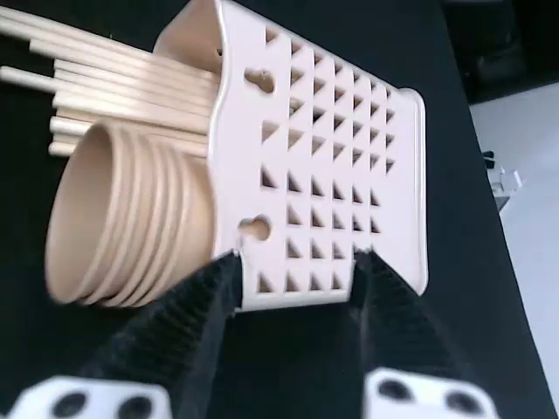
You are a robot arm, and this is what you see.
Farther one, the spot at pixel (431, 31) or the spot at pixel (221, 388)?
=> It would be the spot at pixel (431, 31).
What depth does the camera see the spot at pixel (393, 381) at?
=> Roughly 8.0 centimeters.
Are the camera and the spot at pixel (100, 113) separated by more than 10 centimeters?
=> yes
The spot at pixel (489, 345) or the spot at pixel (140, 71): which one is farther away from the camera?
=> I think the spot at pixel (489, 345).
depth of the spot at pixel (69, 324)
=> Approximately 18.8 centimeters.
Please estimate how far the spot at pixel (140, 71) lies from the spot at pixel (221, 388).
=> Roughly 18.7 centimeters.
